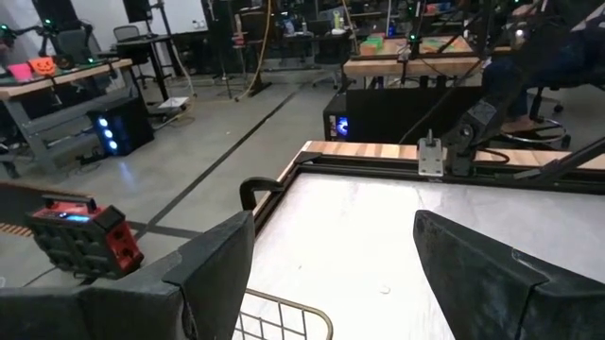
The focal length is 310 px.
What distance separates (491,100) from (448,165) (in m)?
0.170

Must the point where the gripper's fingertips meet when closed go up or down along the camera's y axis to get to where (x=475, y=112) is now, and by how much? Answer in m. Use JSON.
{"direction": "up", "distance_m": 0.132}

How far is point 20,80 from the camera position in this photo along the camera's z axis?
2.667 meters

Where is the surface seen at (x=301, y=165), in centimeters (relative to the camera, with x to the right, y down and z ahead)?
(-1.1, -1.8, 76.5)

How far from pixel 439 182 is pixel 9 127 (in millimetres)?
3708

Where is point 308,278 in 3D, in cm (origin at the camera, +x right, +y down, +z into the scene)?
(0.5, 16.3, 47.4)

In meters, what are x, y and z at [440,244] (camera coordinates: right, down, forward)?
(0.039, 0.021, 0.088)

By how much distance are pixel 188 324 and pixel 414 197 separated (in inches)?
24.30

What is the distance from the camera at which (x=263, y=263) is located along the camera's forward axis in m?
0.508

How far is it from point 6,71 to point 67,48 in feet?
2.093

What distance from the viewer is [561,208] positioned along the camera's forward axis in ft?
1.809

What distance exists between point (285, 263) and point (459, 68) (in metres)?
1.711

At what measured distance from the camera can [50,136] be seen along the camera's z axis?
2920mm

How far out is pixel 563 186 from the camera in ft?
1.932

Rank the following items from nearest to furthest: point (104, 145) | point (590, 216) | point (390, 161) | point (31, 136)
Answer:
point (590, 216)
point (390, 161)
point (31, 136)
point (104, 145)

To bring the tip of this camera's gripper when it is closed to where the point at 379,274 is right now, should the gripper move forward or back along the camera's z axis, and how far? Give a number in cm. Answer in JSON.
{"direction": "forward", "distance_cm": 35.6}

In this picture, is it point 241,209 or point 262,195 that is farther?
point 241,209

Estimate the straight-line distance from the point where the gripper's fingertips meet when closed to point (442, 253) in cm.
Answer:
3.7

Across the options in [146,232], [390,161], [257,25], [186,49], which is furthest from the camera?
[186,49]

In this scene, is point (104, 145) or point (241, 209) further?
point (104, 145)

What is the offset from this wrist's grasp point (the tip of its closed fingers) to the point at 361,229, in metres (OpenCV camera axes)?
(0.092, 0.085, 0.449)

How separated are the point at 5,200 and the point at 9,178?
56.7 centimetres

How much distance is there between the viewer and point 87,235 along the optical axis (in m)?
1.515

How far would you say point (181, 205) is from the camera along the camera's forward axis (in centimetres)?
228.8

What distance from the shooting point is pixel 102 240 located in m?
1.504

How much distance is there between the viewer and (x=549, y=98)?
3.091 meters

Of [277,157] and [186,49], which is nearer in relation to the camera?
[277,157]
